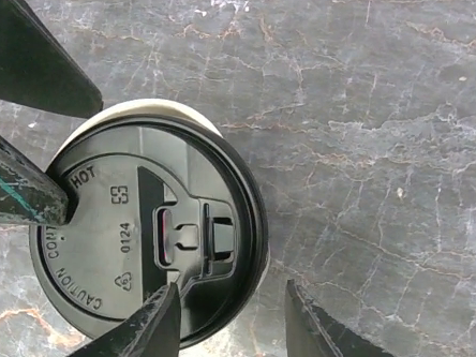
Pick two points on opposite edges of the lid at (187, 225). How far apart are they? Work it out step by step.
Real size ≈ 7.1 cm
Endpoints: (70, 213), (266, 233)
Size in the image = √((266 - 70)² + (233 - 213)²) = 197 px
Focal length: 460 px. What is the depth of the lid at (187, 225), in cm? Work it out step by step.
Depth = focal length × real size / size in the image = 460 × 7.1 / 197 = 16.6 cm
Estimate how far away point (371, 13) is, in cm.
28.5
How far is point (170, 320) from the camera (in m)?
0.122
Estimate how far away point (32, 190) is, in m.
0.151
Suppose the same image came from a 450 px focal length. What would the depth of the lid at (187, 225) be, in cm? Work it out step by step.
Depth = focal length × real size / size in the image = 450 × 7.1 / 197 = 16.2 cm
